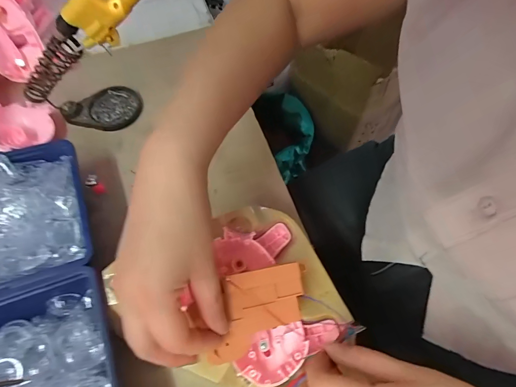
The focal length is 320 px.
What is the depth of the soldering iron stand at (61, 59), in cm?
37.0
